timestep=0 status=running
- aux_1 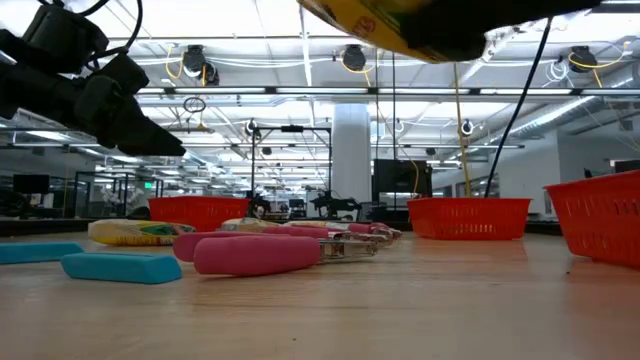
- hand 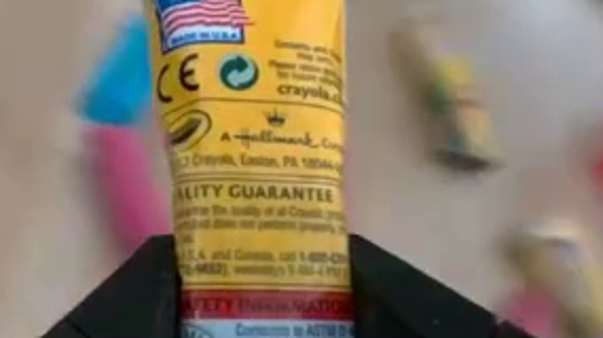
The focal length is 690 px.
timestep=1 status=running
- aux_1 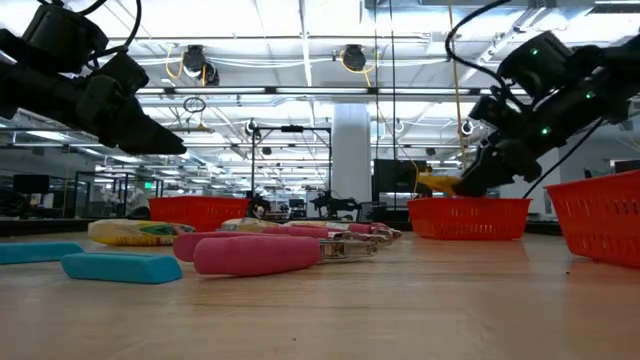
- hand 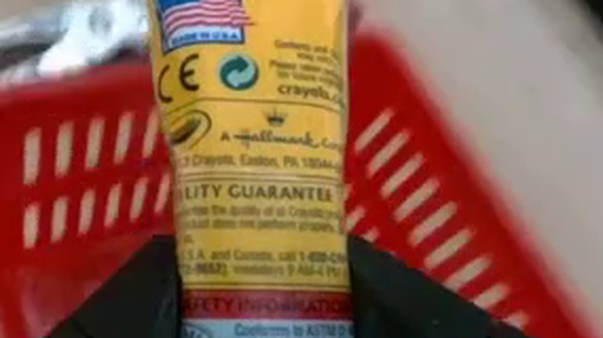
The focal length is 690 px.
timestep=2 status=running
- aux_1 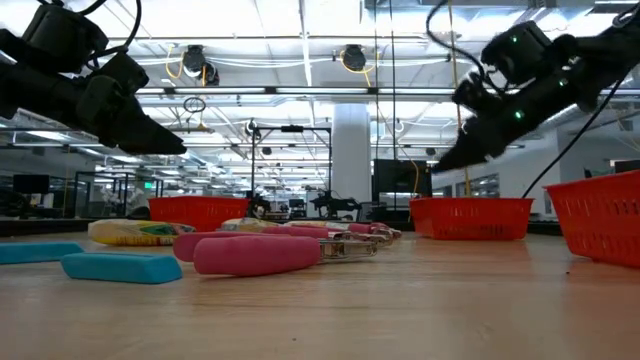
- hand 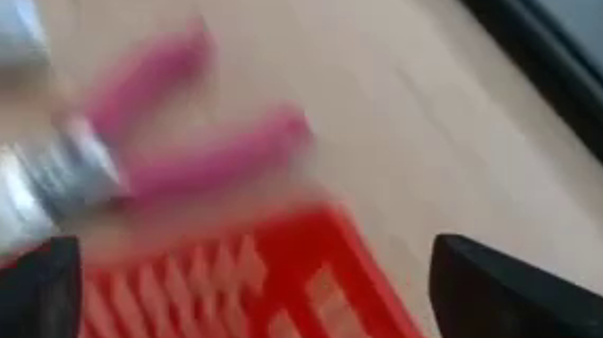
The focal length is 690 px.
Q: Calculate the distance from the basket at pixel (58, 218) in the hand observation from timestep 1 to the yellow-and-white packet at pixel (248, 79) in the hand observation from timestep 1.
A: Around 8.5 centimetres, point to point.
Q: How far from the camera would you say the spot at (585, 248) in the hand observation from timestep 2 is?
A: That's 27.7 centimetres.
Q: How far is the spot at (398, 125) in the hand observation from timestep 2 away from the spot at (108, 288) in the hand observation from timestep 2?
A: About 16.0 centimetres, straight-line.
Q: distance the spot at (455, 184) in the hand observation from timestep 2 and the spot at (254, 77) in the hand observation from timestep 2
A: 8.8 centimetres or so.
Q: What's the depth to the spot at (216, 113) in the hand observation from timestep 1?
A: About 9.4 centimetres from the camera.
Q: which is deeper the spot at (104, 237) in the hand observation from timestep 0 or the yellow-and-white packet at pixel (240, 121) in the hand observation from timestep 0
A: The spot at (104, 237) in the hand observation from timestep 0.
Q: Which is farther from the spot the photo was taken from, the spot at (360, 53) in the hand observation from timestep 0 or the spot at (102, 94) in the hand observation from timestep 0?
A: The spot at (360, 53) in the hand observation from timestep 0 lies farther out.
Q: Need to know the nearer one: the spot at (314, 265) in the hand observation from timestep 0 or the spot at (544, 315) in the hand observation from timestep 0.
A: Should be the spot at (314, 265) in the hand observation from timestep 0.
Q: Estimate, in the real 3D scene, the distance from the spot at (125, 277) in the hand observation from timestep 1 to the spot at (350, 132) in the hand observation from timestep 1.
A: Looks like 9.9 centimetres.
